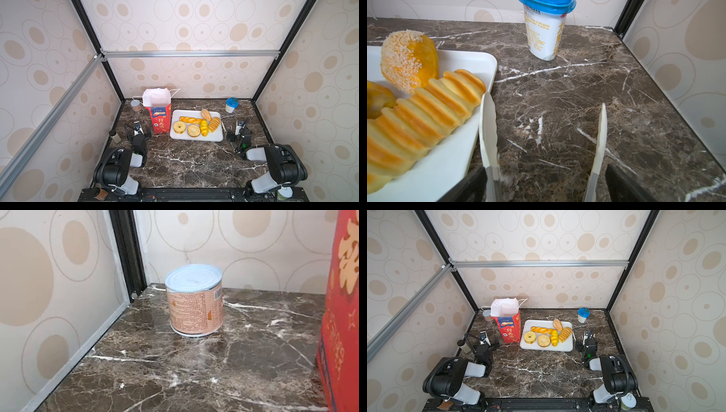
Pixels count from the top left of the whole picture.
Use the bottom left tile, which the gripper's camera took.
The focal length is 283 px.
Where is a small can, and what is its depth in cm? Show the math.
Pixel: (194, 300)
Opposite edges: (192, 263), (195, 337)
Size in the image = sqrt((195 - 192)**2 + (337 - 263)**2) = 74 px
Actual size ~ 9.2 cm
Depth = focal length * actual size / size in the image = 283 * 9.2 / 74 = 35.2 cm
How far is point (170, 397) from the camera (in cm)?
29.2
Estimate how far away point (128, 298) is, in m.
0.555
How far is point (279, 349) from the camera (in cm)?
33.4
